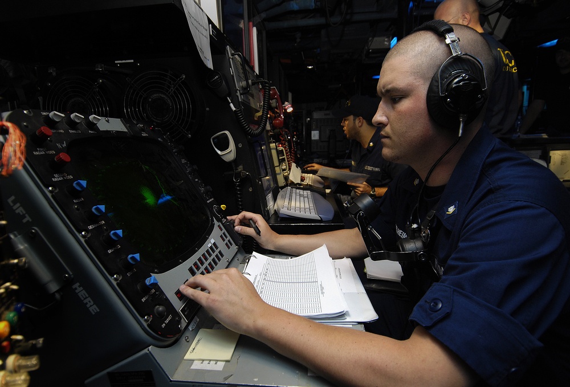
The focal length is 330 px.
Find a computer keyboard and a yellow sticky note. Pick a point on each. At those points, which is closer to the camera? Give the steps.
Computer keyboard: pixel (302, 204), depth ≈ 92.4 cm
Yellow sticky note: pixel (212, 345), depth ≈ 43.0 cm
Depths: 43.0 < 92.4
Answer: yellow sticky note
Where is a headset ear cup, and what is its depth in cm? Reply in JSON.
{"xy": [456, 92], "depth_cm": 48.3}
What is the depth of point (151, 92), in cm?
66.7
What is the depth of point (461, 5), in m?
1.234
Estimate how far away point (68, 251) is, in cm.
37.0
